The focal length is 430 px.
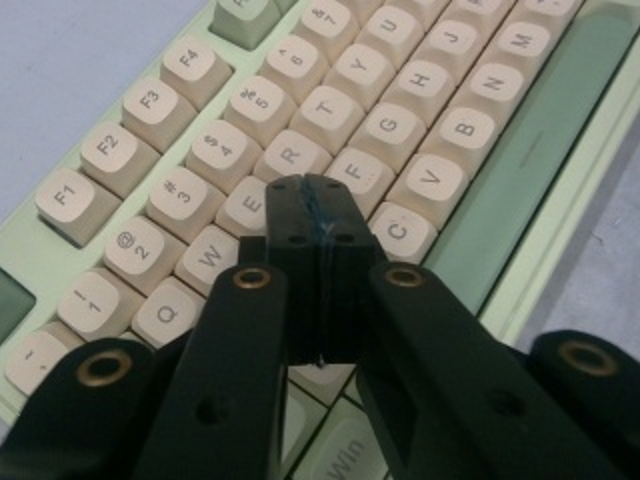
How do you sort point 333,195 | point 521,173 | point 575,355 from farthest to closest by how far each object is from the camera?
point 521,173, point 333,195, point 575,355

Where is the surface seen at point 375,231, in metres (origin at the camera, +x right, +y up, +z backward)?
(0.014, 0.002, -0.117)

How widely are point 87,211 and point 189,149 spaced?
0.04 m

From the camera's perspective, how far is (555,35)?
0.14m

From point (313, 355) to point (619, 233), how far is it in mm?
113

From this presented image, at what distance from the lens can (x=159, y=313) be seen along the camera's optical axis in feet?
0.36

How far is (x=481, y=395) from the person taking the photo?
2.19 inches

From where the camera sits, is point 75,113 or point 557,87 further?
point 75,113

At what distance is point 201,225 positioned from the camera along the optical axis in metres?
0.12

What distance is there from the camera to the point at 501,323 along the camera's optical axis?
115 mm

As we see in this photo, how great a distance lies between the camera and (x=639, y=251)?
142 millimetres

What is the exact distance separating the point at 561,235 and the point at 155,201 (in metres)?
0.11

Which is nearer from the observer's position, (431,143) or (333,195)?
(333,195)

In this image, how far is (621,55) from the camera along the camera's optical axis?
0.14 m

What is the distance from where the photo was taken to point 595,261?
142 millimetres

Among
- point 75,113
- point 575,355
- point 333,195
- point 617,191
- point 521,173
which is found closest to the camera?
point 575,355

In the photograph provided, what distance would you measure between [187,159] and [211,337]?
0.08m

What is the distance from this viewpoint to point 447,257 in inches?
4.55

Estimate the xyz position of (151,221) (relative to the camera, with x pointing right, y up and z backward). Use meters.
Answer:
(-0.050, 0.006, -0.123)

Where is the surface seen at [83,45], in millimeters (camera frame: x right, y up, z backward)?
(-111, 92, -192)

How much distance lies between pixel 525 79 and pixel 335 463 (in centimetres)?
12.1

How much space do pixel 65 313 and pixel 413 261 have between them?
9.1 centimetres

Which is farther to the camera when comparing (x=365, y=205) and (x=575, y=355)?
(x=365, y=205)
